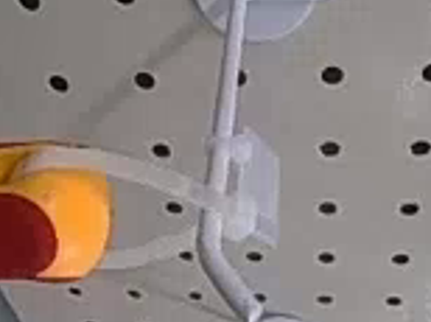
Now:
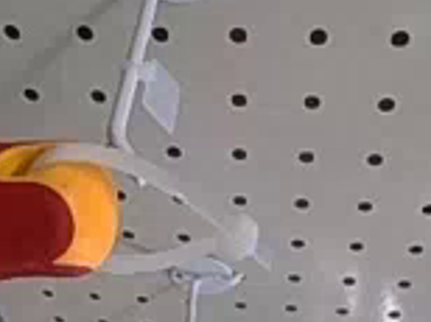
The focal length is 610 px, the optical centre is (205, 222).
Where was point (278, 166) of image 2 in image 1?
[374, 220]
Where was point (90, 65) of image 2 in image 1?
[152, 116]
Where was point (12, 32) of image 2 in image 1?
[59, 83]
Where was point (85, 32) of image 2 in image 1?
[144, 79]
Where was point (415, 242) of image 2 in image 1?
out of view
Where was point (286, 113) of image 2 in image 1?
[389, 161]
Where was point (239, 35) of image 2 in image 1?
[333, 74]
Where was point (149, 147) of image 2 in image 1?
hidden
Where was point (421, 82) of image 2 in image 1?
out of view
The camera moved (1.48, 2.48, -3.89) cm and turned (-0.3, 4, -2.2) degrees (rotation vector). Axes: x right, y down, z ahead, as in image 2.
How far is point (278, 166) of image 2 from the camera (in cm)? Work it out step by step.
Match in image 1: (374, 220)
Lens distortion: small
With the camera's turn undone = (374, 220) rotated by (0.3, -4, 2.2) degrees = (329, 222)
Parallax in y = 222 - 166 = 56 px
Pixels from centre = 222 - 222 = 0 px
Depth = (focal length × move down - pixels from centre × move ahead) / parallax = (610 × 2.48 - 0 × (-3.89)) / 56 = (1512.8 - 0) / 56 = 1512.8 / 56 = 27.0 cm
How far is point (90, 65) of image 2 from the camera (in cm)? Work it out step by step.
Match in image 1: (152, 116)
Lens distortion: small
With the camera's turn undone = (152, 116) rotated by (0.3, -4, 2.2) degrees = (113, 109)
Parallax in y = 109 - 65 = 44 px
Pixels from centre = 109 - 222 = -113 px
Depth = (focal length × move down - pixels from centre × move ahead) / parallax = (610 × 2.48 - (-113) × (-3.89)) / 44 = (1512.8 - 439.57) / 44 = 1073.23 / 44 = 24.4 cm
